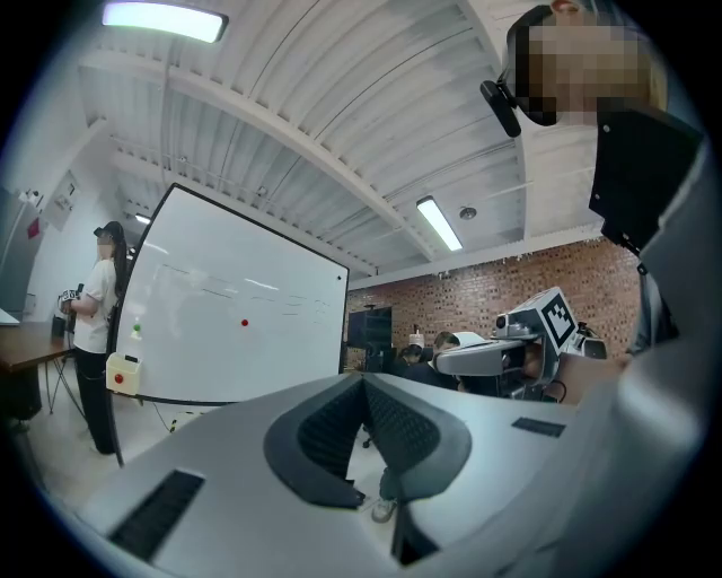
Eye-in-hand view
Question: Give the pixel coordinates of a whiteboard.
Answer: 225,304

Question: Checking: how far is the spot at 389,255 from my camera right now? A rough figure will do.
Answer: 4.1m

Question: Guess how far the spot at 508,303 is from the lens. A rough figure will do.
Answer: 2.4m

